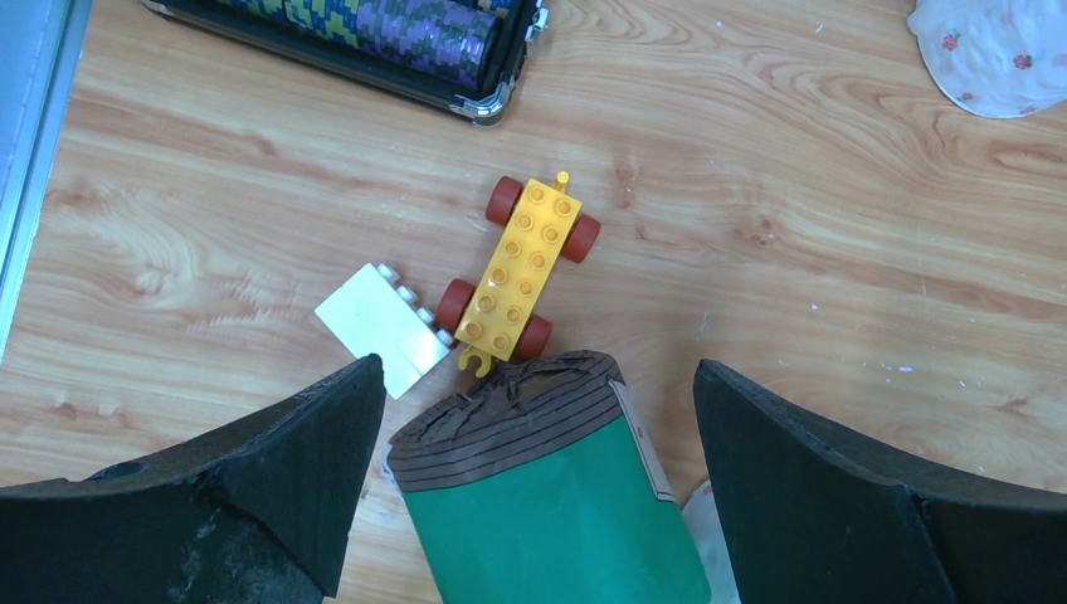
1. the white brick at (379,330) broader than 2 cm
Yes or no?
yes
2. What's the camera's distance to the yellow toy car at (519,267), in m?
0.293 m
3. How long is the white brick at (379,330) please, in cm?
6.3 cm
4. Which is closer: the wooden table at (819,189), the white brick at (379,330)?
the white brick
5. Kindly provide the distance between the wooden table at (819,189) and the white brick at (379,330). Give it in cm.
27.5 cm
